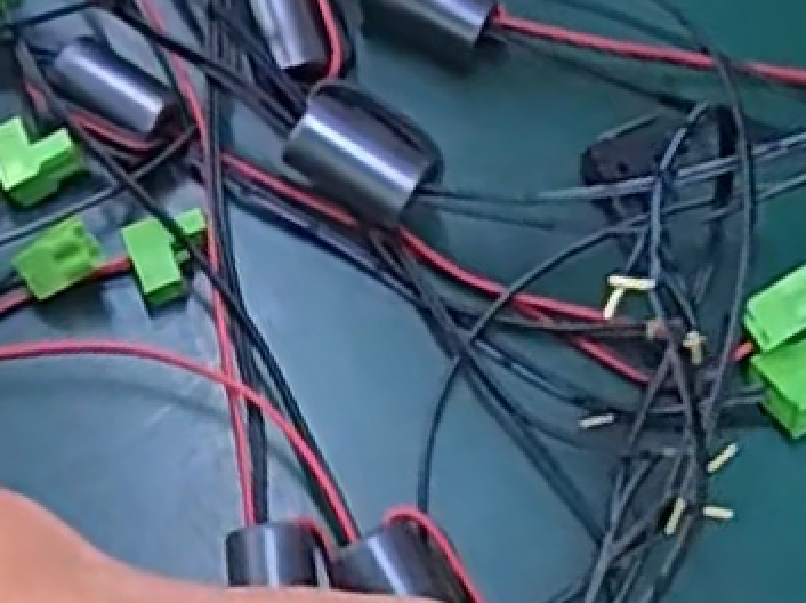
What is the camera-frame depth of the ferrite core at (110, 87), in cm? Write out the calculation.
Opposite edges: (53, 54), (171, 117)
Actual size parallel to the image plane ≈ 2.9 cm
Size in the image = √((171 - 53)² + (117 - 54)²) = 134 px
Focal length ≈ 1510 px
Distance from the camera = focal length · actual size / size in the image = 1510 · 2.9 / 134 = 32.7 cm
